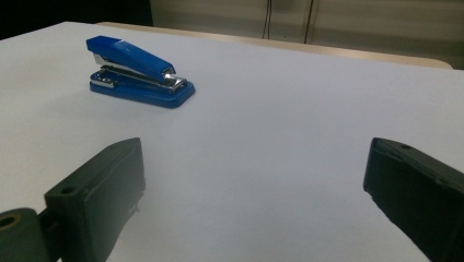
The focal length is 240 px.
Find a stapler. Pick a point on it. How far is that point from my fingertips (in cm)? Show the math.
Where the fingertips would meet: at (250, 144), depth ≈ 11.2 cm
Stapler: at (136, 76), depth ≈ 27.4 cm
Ahead = object depth - fingertip depth = 27.4 - 11.2 = 16.2 cm
Right of the fingertips ≈ -11.9 cm
Down from the fingertips ≈ -6.9 cm
Total distance = sqrt(ahead^2 + right^2 + down^2) = sqrt(16.2^2 + (-11.9)^2 + (-6.9)^2) = 21.3 cm
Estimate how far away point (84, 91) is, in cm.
29.9
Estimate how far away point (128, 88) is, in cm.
27.9
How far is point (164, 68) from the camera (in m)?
0.263
